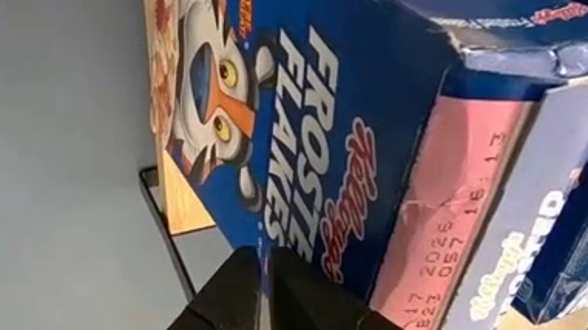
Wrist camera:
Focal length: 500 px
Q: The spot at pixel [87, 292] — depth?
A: Somewhere near 25.3 cm.
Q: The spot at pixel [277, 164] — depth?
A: Somewhere near 10.8 cm.
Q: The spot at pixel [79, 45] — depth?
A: Somewhere near 19.6 cm.
